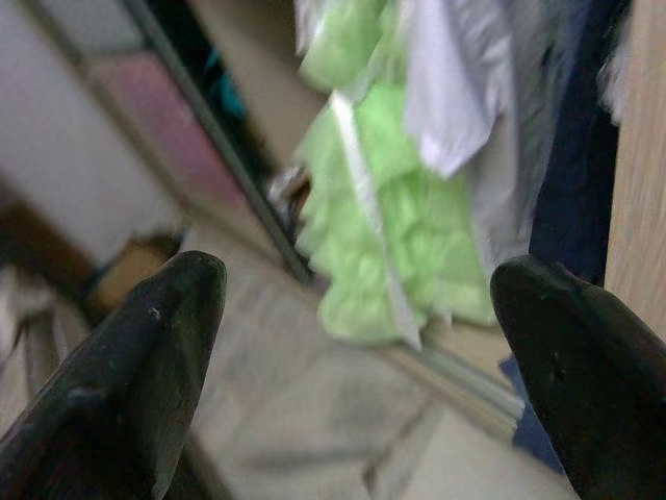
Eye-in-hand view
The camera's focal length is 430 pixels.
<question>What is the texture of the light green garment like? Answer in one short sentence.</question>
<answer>It has layers of ruffles.</answer>
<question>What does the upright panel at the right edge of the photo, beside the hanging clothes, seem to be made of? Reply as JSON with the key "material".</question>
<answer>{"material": "wood"}</answer>
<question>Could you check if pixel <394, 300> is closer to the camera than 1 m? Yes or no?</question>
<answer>Yes</answer>
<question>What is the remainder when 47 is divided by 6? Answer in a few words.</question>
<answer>The remainder is 5.</answer>
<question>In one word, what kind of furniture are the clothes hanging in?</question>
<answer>Wardrobe</answer>
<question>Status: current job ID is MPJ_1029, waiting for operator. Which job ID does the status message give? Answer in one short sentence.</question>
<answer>The job ID is MPJ_1029.</answer>
